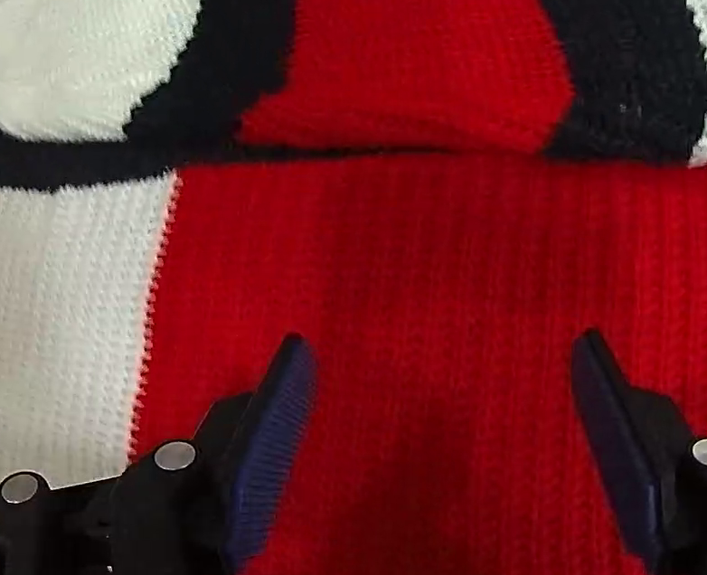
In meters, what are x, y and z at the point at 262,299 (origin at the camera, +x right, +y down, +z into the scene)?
(-0.035, 0.005, 0.213)

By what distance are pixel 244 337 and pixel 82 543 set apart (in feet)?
0.453

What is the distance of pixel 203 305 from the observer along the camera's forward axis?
0.222m

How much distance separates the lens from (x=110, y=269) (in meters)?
0.244

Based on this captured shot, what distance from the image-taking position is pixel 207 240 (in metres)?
0.227

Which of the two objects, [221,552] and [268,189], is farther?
[268,189]

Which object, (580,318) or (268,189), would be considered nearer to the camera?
(580,318)

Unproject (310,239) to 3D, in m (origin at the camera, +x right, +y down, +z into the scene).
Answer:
(-0.016, -0.018, 0.210)

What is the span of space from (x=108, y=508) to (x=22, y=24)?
0.353 metres

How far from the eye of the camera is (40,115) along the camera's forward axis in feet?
0.902

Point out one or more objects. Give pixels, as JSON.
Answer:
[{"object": "knitted sweater", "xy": [459, 323]}]

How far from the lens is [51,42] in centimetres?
28.7

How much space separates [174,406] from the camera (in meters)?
0.218

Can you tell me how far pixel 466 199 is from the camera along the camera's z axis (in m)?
0.193

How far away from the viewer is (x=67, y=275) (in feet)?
0.825

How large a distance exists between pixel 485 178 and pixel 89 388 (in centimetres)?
19.8

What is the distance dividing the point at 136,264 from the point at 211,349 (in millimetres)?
58

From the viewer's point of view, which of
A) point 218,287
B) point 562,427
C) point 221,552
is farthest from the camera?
point 218,287
